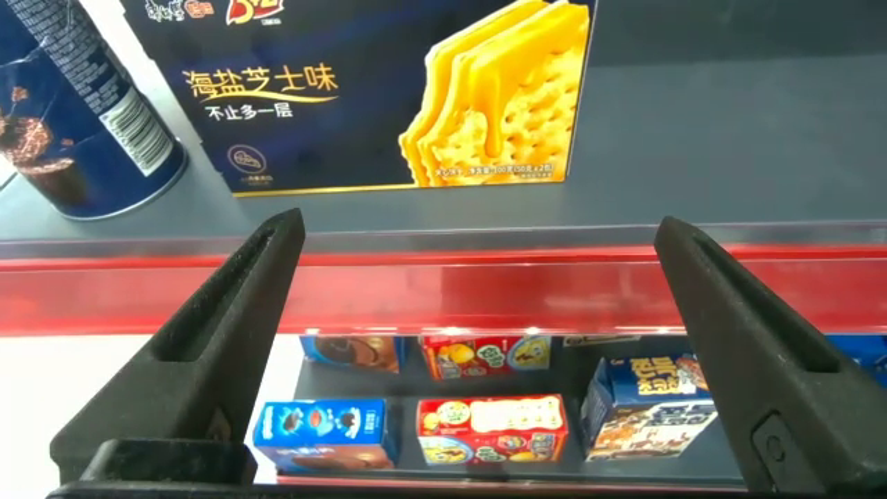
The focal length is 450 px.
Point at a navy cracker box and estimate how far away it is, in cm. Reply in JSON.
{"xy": [347, 94], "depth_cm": 17.9}
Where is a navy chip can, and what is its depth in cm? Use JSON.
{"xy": [90, 146], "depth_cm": 19.5}
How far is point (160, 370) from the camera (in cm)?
7.6
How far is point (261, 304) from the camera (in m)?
0.098
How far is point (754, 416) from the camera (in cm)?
8.4
